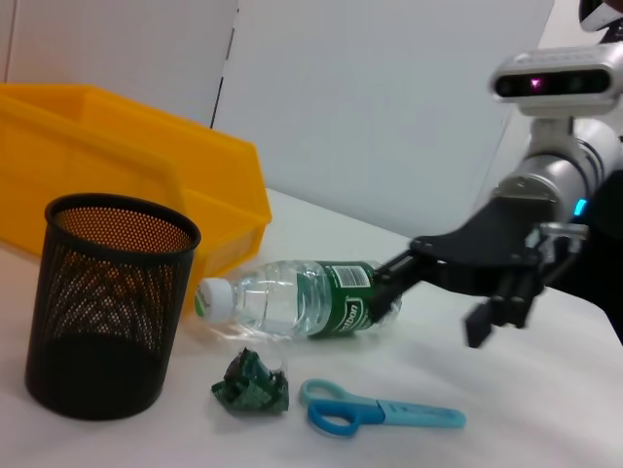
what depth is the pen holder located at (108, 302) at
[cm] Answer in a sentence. The depth of the pen holder located at (108, 302) is 30.8 cm.
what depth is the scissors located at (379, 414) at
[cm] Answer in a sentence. The depth of the scissors located at (379, 414) is 39.6 cm.
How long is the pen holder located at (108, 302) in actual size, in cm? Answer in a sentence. Measured along its longest side, the pen holder located at (108, 302) is about 13.0 cm.
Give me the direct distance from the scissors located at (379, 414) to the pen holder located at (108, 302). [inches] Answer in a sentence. Measured in 3D, the distance from the scissors located at (379, 414) to the pen holder located at (108, 302) is 7.6 in.
